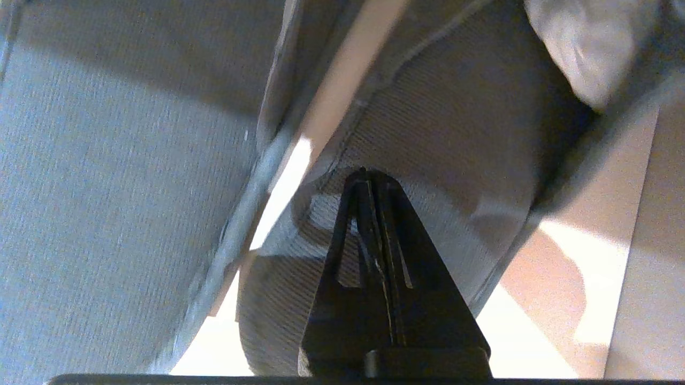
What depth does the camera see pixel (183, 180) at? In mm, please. 124mm
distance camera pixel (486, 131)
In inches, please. 5.2in
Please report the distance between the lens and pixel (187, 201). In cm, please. 12.5cm
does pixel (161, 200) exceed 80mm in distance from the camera Yes
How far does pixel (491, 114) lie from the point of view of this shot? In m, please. 0.132m
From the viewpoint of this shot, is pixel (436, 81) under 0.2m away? Yes
